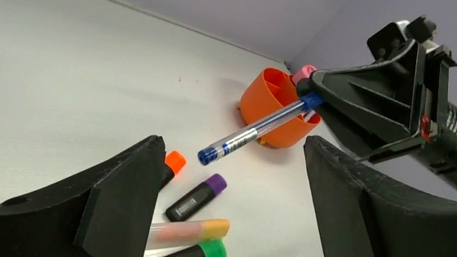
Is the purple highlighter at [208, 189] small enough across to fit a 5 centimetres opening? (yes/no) Yes.
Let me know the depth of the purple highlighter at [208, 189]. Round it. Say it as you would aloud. Forty-two centimetres.
